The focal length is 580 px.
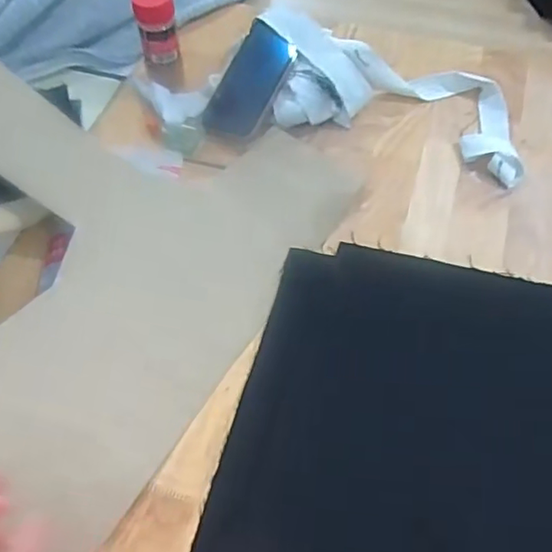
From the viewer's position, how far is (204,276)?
518 millimetres

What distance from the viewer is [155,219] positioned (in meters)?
0.541

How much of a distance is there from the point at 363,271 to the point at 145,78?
0.337 meters

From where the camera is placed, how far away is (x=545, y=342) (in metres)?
0.474

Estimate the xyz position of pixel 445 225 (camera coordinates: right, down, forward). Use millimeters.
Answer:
(163, -48, 554)

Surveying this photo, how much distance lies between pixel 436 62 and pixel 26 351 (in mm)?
553

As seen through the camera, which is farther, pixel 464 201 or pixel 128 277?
pixel 464 201

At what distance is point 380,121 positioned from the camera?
0.633 metres

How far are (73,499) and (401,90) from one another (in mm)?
521

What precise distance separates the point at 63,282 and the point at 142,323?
0.074 meters

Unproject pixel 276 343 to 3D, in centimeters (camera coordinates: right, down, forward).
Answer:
(0.0, 5.7, 48.7)

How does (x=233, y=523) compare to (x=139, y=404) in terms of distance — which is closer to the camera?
(x=233, y=523)

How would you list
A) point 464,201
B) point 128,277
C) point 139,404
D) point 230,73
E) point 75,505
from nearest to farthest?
point 75,505
point 139,404
point 128,277
point 464,201
point 230,73

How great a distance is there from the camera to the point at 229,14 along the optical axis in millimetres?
751

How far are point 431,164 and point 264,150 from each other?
17.4 centimetres

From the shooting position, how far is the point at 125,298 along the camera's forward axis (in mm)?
490

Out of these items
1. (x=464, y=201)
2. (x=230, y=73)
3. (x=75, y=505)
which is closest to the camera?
(x=75, y=505)

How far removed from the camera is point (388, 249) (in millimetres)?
543

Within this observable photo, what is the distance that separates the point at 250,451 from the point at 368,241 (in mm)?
226

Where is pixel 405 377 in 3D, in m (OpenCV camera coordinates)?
(0.102, 0.080, 0.455)

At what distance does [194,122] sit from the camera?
62.4 cm

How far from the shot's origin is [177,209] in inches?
21.85

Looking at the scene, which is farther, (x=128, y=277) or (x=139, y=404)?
(x=128, y=277)
